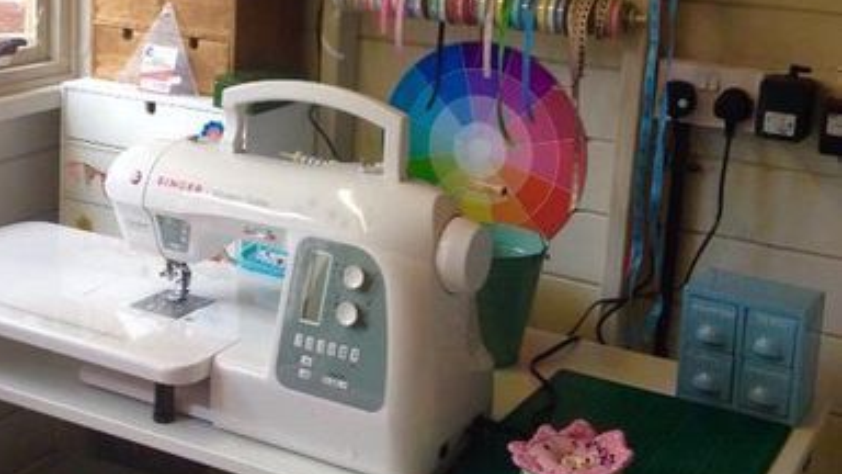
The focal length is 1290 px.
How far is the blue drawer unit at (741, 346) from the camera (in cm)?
181.4
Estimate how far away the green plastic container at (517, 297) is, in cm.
194.1
